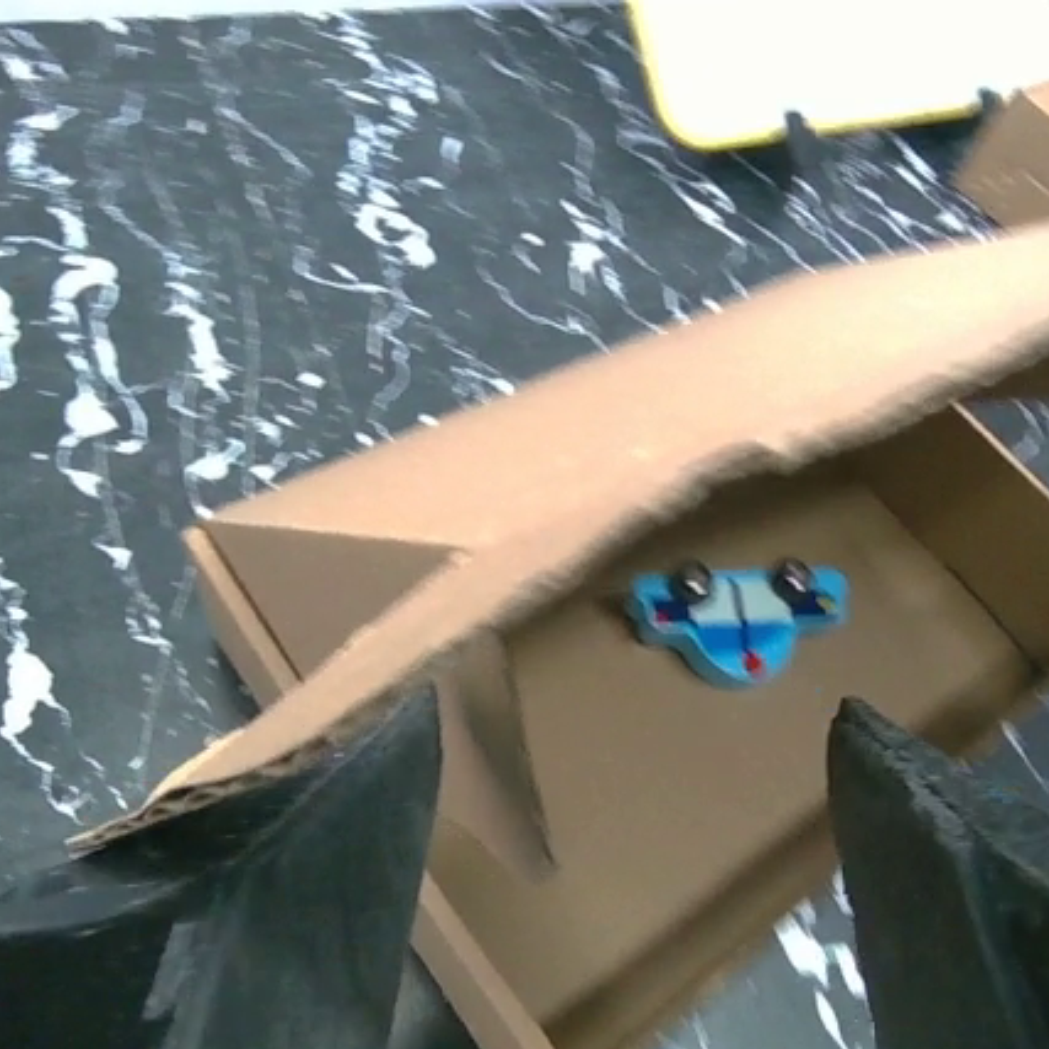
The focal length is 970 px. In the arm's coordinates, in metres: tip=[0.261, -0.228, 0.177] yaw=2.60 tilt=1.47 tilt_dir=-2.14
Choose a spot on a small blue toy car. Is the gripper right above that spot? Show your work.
Small blue toy car: pixel (733, 620)
Spot straight below the gripper: (500, 962)
Error right in the image ≈ 0.070 m
Error up in the image ≈ 0.116 m
Image right, in the arm's axes = (cos(yaw), sin(yaw)) = (cos(2.60), sin(2.60)) = (-0.857, 0.516)
Image up, in the arm's axes = (-sin(yaw), cos(yaw)) = (-0.516, -0.857)
Move = error right × image right + error up × image up = 0.070 × (-0.857, 0.516) + 0.116 × (-0.516, -0.857) = (-0.120, -0.063) m
Target = tip + move = (0.261, -0.228) + (-0.120, -0.063) = (0.141, -0.291) m
Distance to move = √((-0.120)² + (-0.063)²) = 0.136 m
Lined up (within 0.02 m)? 0.136 ≥ 0.02, so no
